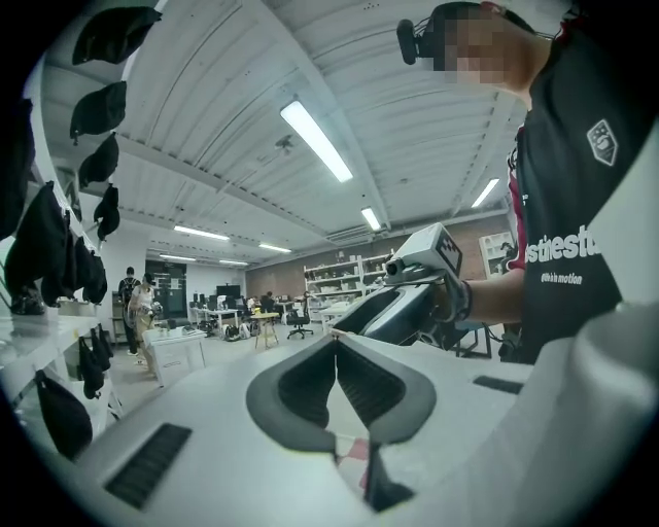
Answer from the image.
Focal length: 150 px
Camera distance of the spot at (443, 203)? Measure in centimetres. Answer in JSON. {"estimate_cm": 337.1}
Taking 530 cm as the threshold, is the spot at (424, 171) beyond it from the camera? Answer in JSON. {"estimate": false}
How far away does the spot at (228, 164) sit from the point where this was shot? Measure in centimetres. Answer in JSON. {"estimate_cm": 168.3}
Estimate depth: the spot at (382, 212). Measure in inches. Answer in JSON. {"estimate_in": 128.8}
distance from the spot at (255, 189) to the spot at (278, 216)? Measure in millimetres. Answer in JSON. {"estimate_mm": 753}
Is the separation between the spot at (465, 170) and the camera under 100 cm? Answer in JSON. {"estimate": false}
